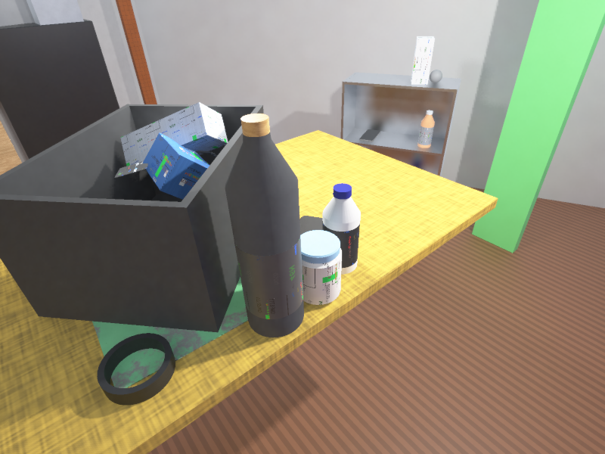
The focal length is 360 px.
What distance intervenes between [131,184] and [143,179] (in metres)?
0.046

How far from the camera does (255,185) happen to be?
0.398 m

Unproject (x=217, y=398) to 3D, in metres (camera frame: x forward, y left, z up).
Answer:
(0.475, 0.112, -0.225)

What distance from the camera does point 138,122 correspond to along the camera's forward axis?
31.07 inches

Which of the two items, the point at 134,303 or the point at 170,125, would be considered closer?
the point at 134,303

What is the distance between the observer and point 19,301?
61.3 cm

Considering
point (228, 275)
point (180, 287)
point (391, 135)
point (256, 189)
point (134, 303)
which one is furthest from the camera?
point (391, 135)

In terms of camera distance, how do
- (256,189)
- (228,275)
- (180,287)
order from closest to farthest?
1. (256,189)
2. (180,287)
3. (228,275)

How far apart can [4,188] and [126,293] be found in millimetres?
220

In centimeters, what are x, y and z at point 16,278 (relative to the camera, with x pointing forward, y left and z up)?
(53.3, 42.1, -7.5)

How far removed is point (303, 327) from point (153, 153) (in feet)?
1.334

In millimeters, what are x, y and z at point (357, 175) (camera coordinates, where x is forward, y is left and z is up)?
(956, -145, 137)

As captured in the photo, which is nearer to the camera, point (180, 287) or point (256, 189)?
point (256, 189)

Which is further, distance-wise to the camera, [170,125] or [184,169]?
[170,125]

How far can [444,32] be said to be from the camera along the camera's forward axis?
7.407ft

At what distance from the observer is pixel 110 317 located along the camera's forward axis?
0.557 meters

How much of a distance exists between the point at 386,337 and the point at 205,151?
1.245 meters

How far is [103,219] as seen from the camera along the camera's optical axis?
44.5 cm

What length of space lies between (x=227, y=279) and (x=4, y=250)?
307mm

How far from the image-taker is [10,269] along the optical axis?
0.524 meters

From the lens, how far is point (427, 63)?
1.608 m

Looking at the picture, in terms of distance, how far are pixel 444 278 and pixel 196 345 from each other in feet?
5.449

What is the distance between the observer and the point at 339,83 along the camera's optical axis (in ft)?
8.847
